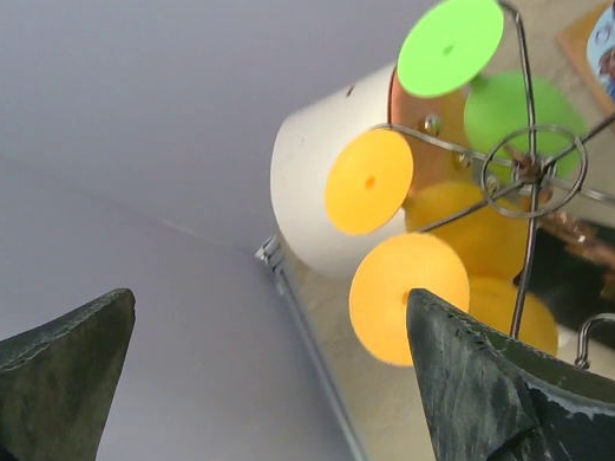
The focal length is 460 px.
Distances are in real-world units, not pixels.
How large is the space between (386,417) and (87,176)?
0.547 meters

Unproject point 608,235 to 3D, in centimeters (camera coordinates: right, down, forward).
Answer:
(32.3, 0.6, 49.7)

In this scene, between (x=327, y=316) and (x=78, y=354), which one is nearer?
(x=78, y=354)

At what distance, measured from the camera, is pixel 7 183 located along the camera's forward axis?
57.9 cm

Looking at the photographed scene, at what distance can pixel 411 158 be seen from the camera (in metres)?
0.290

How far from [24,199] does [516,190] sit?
0.581 metres

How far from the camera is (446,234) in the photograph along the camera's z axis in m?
0.341

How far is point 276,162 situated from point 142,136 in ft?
0.816

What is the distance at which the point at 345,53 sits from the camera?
0.689 m

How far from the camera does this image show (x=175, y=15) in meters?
0.569

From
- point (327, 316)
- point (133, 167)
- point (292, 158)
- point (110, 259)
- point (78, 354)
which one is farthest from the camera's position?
point (327, 316)

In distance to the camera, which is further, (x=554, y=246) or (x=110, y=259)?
(x=110, y=259)

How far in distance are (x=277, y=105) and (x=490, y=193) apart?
49.2 centimetres

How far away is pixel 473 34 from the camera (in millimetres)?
294

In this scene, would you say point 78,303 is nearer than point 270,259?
Yes

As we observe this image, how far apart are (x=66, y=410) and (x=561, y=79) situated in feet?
2.194

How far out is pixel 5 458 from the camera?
0.080m

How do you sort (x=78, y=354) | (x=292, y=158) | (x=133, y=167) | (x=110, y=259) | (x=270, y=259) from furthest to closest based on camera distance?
1. (x=270, y=259)
2. (x=133, y=167)
3. (x=110, y=259)
4. (x=292, y=158)
5. (x=78, y=354)

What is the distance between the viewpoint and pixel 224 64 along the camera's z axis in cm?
63.5

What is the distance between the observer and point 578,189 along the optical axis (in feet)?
0.791

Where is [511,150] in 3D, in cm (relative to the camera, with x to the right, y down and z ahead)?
(11.5, -4.5, 25.9)

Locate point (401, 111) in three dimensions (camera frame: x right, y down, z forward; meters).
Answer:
(0.089, -0.113, 0.436)
